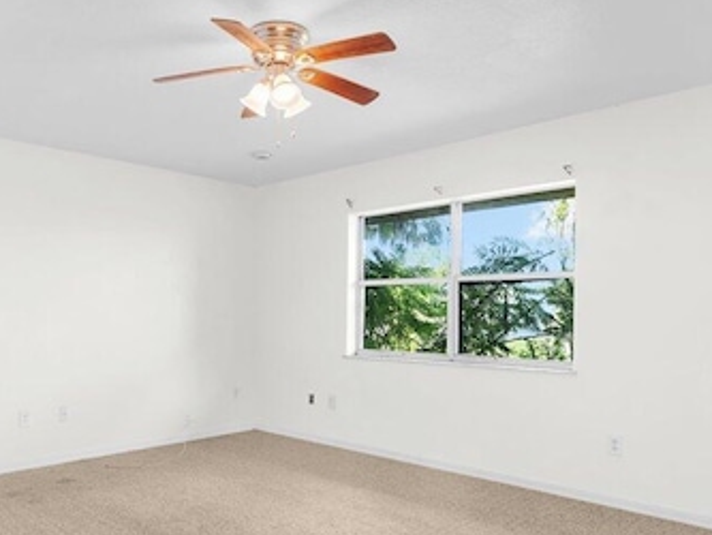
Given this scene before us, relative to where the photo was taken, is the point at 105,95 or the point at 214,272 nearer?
the point at 105,95

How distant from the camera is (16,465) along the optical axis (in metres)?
4.42

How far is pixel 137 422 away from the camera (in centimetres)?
530

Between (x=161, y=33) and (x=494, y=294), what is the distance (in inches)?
123

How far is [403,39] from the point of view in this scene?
10.5 ft

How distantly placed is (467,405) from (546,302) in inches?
36.5

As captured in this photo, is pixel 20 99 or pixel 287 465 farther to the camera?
pixel 287 465

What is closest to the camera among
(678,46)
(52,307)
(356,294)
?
(678,46)

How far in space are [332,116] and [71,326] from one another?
257 centimetres

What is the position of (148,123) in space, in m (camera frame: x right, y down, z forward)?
(-1.39, -0.96, 4.28)

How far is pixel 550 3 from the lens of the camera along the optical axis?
2957 millimetres

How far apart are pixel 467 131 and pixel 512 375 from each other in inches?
68.5

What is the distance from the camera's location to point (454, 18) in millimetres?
3031

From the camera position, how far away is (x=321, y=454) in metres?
5.37

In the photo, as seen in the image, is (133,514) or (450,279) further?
(450,279)

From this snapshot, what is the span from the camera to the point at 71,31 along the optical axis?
9.48 ft

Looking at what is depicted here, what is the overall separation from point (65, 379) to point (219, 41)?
3034mm

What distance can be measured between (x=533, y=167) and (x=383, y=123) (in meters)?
1.08

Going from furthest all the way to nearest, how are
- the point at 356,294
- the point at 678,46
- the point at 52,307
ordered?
the point at 356,294
the point at 52,307
the point at 678,46

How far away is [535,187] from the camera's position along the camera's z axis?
189 inches

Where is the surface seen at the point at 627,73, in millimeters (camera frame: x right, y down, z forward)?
(1405, -1009, 3858)

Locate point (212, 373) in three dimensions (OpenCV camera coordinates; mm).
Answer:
(-1366, 1007, 6009)

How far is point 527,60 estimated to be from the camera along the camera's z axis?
3.59 meters
